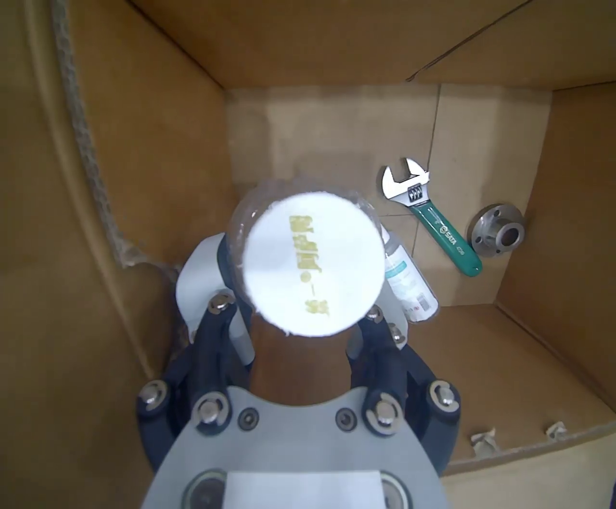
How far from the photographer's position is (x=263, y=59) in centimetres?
13.9

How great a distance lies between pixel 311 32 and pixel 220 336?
151mm

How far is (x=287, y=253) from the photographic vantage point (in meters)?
0.069

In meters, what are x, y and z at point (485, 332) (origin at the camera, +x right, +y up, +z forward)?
(0.199, -0.079, 0.236)

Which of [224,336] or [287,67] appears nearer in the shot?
[224,336]

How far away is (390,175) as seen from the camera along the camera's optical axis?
8.27 inches

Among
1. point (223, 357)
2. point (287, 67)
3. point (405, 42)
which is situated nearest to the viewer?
point (223, 357)

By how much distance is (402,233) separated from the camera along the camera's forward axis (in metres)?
0.237

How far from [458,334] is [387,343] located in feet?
0.685

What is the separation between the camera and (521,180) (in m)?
0.217

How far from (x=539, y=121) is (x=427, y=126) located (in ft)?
0.381

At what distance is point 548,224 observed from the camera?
213 mm

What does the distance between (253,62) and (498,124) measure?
0.220 metres

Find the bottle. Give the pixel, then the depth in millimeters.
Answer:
(312,260), 69 millimeters

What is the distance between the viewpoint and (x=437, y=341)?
22.8 centimetres

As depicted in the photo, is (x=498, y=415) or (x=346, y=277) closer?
(x=346, y=277)

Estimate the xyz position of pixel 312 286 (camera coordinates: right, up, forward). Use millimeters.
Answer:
(4, -9, 71)

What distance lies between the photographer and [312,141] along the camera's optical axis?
0.202 metres
